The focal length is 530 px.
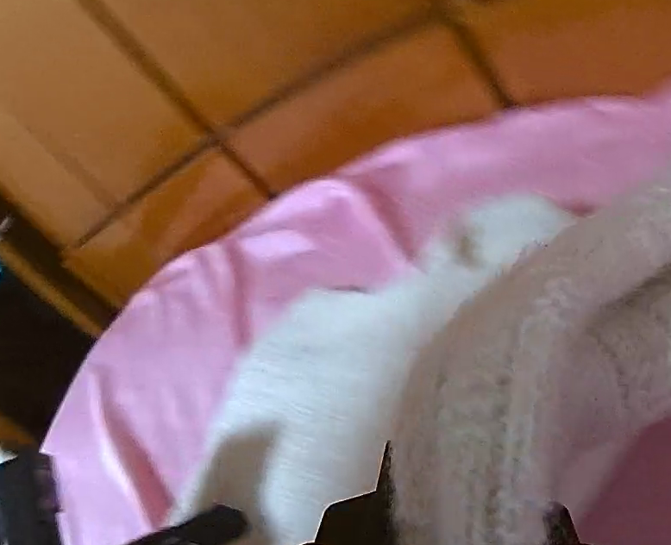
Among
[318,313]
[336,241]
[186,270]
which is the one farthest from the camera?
[186,270]

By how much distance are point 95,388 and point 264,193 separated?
44.9 cm

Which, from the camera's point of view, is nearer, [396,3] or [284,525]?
[284,525]

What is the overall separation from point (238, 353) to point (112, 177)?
1.766ft

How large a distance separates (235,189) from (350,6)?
388mm

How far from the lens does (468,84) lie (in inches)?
20.17

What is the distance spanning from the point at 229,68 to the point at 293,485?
49.3cm

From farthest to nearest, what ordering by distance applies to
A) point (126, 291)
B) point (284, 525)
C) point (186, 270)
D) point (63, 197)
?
point (126, 291) > point (63, 197) > point (186, 270) > point (284, 525)

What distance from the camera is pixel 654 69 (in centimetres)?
39.7

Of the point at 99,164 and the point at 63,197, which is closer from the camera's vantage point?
the point at 99,164

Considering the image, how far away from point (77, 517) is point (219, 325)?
361 millimetres

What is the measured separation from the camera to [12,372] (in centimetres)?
229.5

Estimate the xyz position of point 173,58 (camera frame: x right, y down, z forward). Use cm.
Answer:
(-22.2, -28.1, 64.0)

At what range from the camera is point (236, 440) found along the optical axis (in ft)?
1.401

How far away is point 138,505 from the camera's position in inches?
21.37

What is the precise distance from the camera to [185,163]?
81.0 cm

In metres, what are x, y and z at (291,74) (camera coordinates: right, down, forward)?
(-0.058, -0.231, 0.594)

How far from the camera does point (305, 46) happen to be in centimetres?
55.7

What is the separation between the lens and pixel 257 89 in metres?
0.635

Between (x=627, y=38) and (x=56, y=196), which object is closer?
(x=627, y=38)

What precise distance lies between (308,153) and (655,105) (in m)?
0.439

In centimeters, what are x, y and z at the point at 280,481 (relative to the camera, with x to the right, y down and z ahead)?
(-4.4, 14.9, 36.5)

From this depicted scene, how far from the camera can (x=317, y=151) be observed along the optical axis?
0.683m
